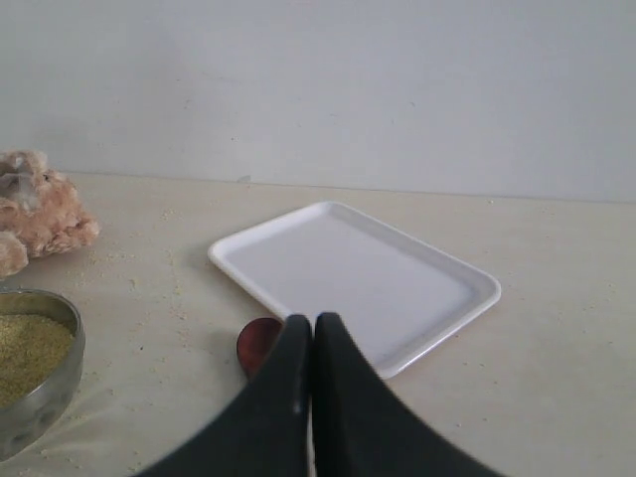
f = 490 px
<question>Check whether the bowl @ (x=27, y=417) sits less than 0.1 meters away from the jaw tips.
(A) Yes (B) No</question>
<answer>B</answer>
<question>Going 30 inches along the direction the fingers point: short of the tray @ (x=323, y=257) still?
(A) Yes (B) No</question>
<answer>B</answer>
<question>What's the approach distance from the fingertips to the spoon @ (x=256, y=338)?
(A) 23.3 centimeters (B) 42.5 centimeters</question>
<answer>A</answer>
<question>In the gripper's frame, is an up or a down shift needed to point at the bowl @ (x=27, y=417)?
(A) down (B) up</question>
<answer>A</answer>
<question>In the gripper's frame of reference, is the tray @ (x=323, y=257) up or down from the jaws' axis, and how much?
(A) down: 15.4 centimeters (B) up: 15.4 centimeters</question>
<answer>A</answer>
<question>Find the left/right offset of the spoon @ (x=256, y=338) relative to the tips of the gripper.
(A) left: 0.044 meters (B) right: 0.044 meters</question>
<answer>A</answer>
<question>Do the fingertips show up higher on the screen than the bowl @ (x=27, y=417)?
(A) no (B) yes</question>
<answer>B</answer>
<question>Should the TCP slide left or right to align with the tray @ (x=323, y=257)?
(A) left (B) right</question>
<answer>B</answer>
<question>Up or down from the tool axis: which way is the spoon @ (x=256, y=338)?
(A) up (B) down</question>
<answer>B</answer>
